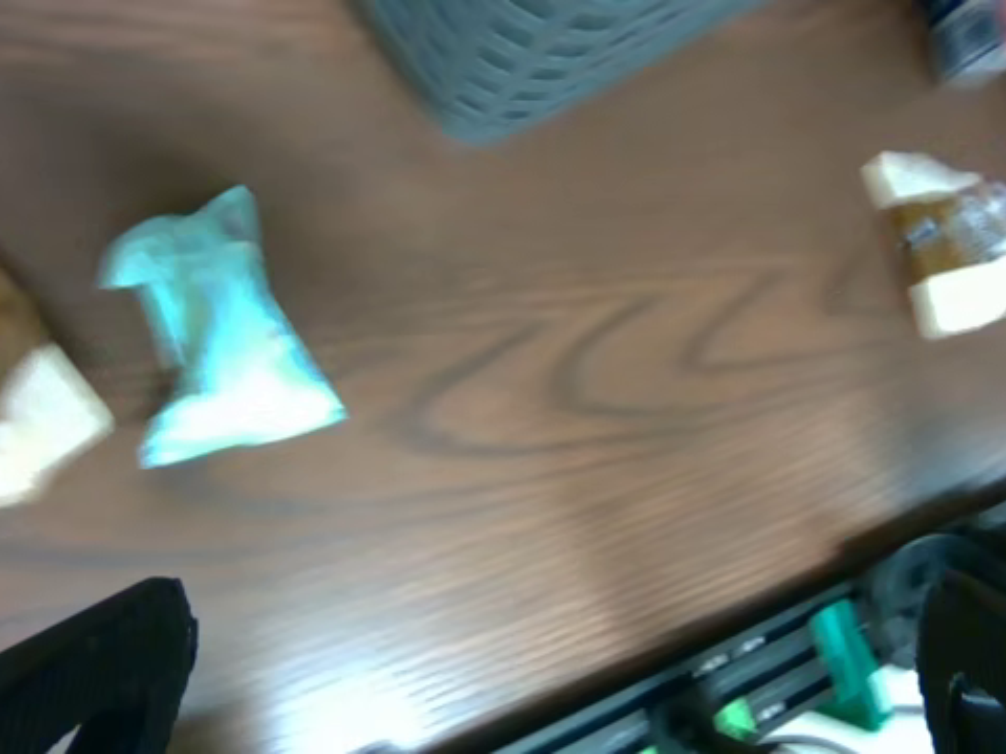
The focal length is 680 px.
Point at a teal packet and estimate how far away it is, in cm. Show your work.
Position in the image: (254, 398)
Opposite edges: (161, 218), (246, 445)
Apparent span = √((246 − 161)² + (445 − 218)²) = 242 px
Physical span ≈ 11.0 cm
Depth = focal length × physical span / apparent span = 680 × 11.0 / 242 = 30.9 cm
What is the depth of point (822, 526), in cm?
45.4
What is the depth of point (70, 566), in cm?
29.8
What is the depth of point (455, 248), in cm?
39.3
